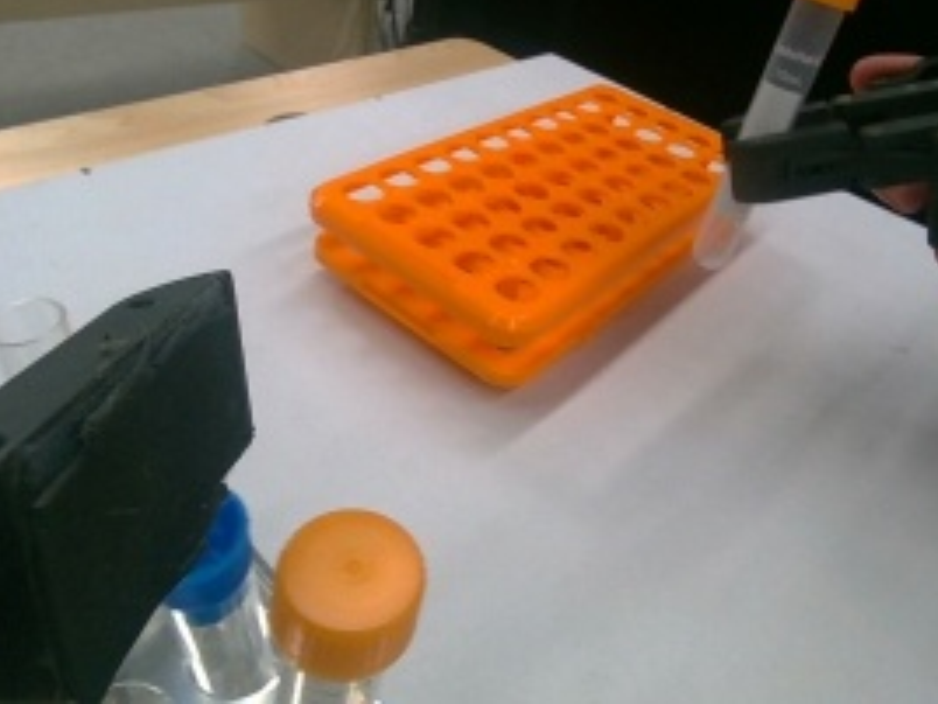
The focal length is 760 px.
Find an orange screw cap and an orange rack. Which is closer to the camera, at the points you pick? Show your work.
Orange screw cap: pixel (351, 565), depth ≈ 10.7 cm
Orange rack: pixel (505, 232), depth ≈ 33.3 cm
Comparison: 10.7 < 33.3
Answer: orange screw cap
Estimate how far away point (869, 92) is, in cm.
28.3
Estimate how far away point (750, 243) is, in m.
0.460
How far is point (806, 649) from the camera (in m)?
0.251
